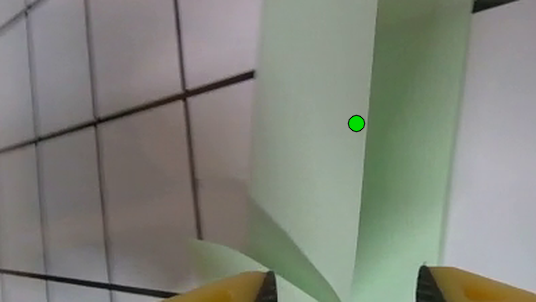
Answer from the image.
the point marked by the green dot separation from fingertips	10.3 cm.
